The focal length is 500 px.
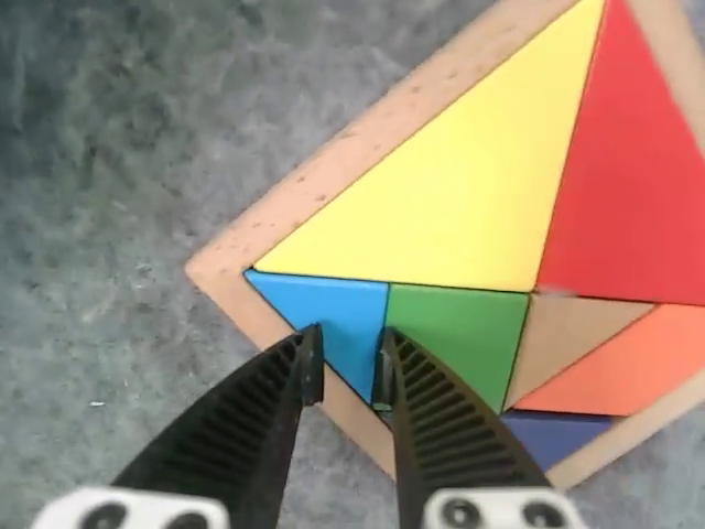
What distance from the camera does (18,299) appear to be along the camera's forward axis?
122mm

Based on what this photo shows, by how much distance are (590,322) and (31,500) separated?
16.0 centimetres

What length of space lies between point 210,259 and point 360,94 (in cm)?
5.1

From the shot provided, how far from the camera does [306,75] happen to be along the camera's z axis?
0.11 m

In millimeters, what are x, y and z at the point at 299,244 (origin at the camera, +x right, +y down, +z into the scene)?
(-11, -3, 115)

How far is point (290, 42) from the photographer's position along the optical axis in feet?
0.36

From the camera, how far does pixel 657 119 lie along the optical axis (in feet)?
0.37

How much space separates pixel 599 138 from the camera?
0.373ft

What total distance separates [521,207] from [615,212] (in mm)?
23

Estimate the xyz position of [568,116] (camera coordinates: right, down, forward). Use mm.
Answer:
(49, -31, 112)

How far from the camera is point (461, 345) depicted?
12.7 centimetres

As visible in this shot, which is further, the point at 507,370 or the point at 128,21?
the point at 507,370

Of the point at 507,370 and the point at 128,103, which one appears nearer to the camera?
the point at 128,103

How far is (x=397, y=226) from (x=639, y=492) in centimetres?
12.7

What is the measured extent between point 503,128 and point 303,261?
2.14 inches

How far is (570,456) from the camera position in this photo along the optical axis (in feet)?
0.47

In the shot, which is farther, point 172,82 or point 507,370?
point 507,370

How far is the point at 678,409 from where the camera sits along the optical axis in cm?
14.1

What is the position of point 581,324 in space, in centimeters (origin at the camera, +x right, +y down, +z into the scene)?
(6.0, 1.7, 12.8)

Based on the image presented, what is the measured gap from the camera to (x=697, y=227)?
0.403 feet

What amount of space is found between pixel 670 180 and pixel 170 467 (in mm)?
123
